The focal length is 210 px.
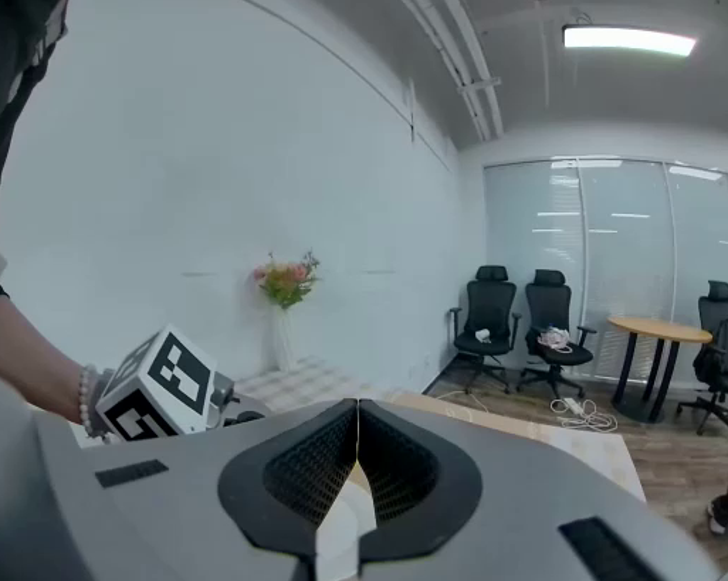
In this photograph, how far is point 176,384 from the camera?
4.78 inches

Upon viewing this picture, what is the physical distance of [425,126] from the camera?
148.6 cm

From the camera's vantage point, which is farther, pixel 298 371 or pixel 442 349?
pixel 442 349

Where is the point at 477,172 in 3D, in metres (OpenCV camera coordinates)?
(1.335, -1.403, 2.169)

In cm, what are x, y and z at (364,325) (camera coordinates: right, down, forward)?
(0.0, 16.8, 102.2)

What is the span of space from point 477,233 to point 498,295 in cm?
75.4

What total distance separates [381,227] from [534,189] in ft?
6.90

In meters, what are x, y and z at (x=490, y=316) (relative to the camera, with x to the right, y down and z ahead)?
(1.331, 0.277, 2.059)

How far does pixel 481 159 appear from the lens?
6.952ft

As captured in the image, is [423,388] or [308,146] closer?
[308,146]

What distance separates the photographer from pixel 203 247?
0.48 meters

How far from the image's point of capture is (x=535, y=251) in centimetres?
193.4

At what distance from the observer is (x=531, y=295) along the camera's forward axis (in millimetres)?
1813

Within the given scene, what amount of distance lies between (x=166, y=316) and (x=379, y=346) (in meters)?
0.95

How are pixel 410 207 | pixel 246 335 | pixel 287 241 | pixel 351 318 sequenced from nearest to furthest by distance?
1. pixel 246 335
2. pixel 287 241
3. pixel 351 318
4. pixel 410 207

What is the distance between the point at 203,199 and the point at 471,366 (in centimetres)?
268.9

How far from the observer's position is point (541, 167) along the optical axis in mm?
1779

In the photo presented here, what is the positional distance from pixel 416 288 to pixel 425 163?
98.4 cm

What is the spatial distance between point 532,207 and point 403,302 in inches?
77.45

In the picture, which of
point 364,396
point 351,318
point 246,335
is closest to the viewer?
point 364,396

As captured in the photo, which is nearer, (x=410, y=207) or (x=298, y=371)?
(x=298, y=371)

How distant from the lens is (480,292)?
2159 mm

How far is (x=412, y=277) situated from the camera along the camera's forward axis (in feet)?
4.57
